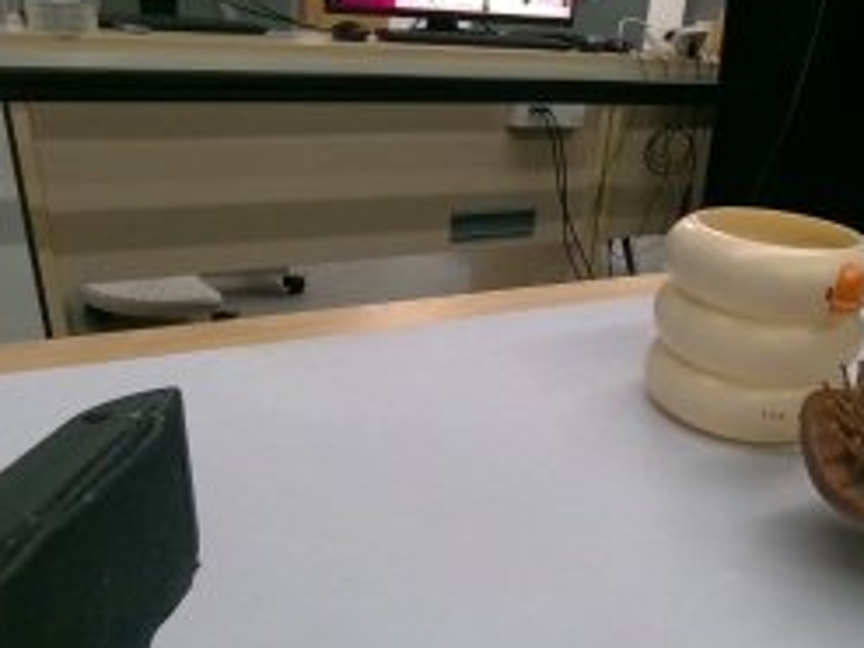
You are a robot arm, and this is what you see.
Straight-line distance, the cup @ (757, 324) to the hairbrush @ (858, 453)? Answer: I'd say 8.6 cm.
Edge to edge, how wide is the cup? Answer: 9.8 cm
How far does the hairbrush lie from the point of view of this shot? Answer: Estimated at 28.2 cm.
